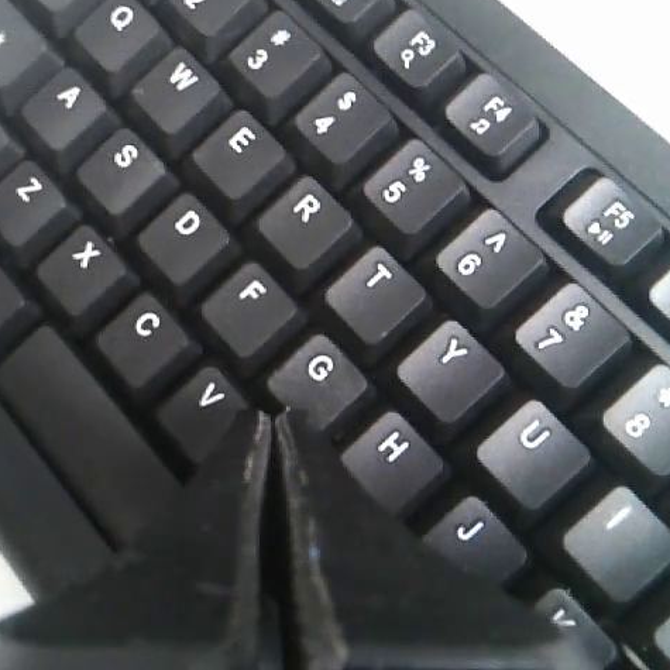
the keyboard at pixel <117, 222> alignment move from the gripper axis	Left: 3.0 cm, then up: 4.0 cm.
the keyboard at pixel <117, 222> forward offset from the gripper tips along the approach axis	3.4 cm.
